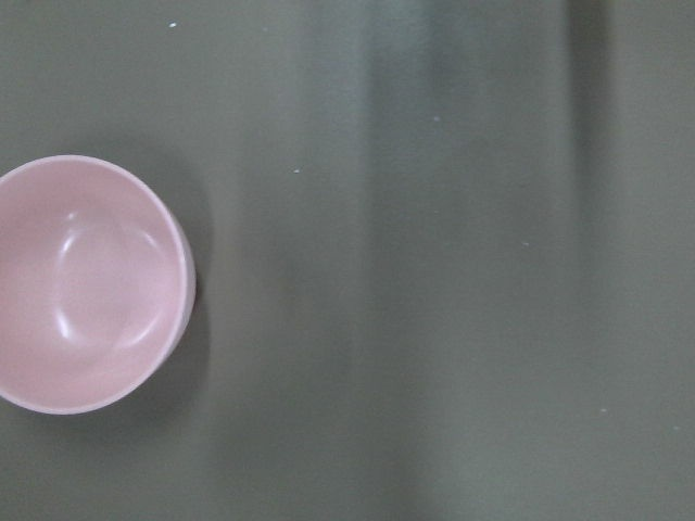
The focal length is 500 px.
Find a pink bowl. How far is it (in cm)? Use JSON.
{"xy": [98, 276], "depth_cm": 31.3}
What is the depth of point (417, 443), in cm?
29.0
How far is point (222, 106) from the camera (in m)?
0.32
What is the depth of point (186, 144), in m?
0.32
